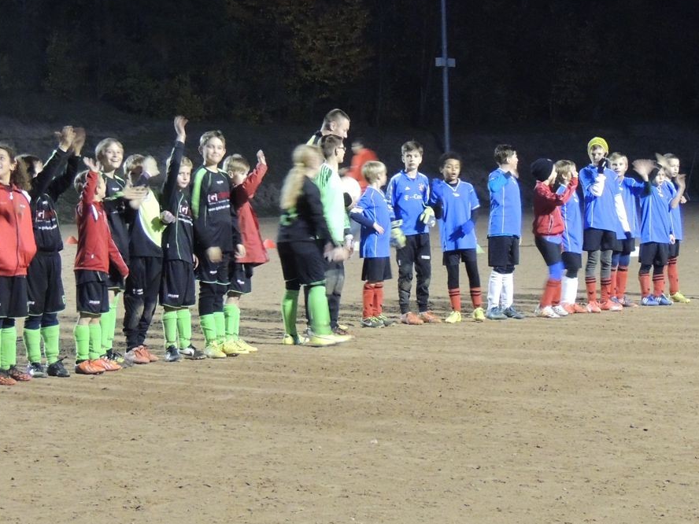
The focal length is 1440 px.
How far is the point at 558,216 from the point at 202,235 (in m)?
4.60

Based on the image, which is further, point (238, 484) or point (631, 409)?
point (631, 409)

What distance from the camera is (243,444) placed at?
8977mm

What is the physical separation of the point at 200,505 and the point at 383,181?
865 centimetres

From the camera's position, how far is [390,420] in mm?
9730

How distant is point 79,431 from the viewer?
950cm

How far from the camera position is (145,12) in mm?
50311

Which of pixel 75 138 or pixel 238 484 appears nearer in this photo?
pixel 238 484

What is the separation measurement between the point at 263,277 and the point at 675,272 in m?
6.44

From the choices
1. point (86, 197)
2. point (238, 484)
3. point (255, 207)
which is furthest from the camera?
point (255, 207)

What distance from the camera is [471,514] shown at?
283 inches

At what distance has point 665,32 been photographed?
193ft

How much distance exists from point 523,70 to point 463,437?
159ft

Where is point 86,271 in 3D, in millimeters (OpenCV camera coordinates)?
(-2154, 80, 11877)

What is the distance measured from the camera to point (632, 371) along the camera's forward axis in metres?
11.7

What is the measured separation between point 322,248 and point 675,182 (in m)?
5.59

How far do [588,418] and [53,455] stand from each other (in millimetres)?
3513

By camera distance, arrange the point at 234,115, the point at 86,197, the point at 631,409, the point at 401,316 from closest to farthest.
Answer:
the point at 631,409
the point at 86,197
the point at 401,316
the point at 234,115

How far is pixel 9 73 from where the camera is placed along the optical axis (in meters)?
47.1

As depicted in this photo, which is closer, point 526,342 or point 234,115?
point 526,342

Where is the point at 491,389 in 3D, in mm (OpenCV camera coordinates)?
(1077, 962, 10953)

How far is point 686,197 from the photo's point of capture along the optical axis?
1973 inches

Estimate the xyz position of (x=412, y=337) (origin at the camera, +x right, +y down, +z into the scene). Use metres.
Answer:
(0.61, 0.73, 14.14)
